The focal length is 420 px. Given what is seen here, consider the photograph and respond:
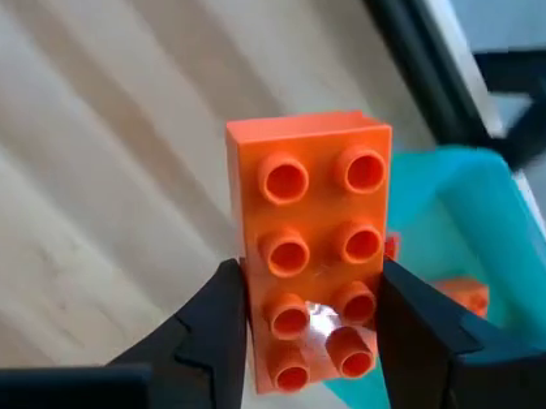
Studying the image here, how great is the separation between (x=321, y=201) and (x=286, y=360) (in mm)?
37

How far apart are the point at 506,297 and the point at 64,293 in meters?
0.285

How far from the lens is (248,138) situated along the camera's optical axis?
0.259ft

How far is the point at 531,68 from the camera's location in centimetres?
24.9

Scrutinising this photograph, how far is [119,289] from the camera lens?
22.7 cm

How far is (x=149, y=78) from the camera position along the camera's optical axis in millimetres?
203

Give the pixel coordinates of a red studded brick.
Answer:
(310, 193)

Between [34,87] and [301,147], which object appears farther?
[34,87]

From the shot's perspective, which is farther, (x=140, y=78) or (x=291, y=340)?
(x=140, y=78)

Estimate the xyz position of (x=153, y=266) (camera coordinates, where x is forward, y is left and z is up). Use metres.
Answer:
(0.229, 0.065, -0.034)

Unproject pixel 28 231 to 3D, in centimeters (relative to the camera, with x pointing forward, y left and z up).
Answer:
(20.5, 12.1, -1.3)

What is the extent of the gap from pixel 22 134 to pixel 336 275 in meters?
0.172

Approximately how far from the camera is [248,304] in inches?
3.67

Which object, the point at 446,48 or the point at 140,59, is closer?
the point at 140,59

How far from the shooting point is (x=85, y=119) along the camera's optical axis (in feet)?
0.654

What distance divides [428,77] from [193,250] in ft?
0.519

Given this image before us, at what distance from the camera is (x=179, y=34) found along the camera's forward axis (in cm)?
20.2

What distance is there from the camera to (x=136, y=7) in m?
0.193
